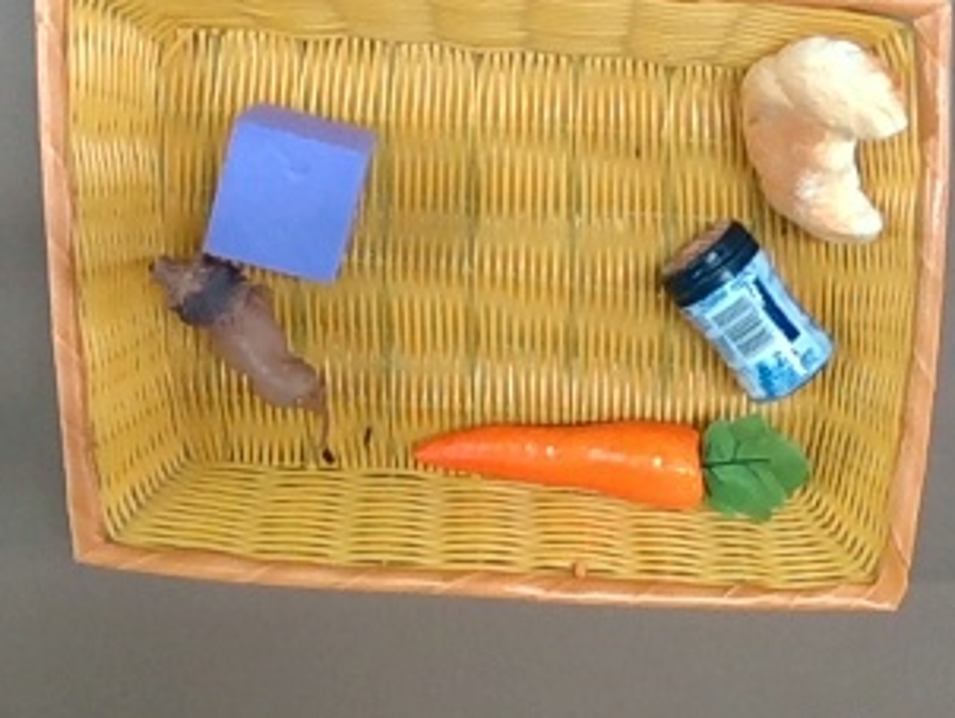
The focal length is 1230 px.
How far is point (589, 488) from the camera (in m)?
0.603
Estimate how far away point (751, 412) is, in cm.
60.2
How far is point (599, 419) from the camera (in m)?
0.613
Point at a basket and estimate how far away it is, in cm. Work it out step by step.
Location: (554, 105)
Endpoints: (50, 257), (940, 303)
Apparent span = √((940 - 50)² + (303 - 257)²) = 891 px
Physical span ≈ 39.4 cm
Depth = focal length × physical span / apparent span = 1230 × 39.4 / 891 = 54.4 cm
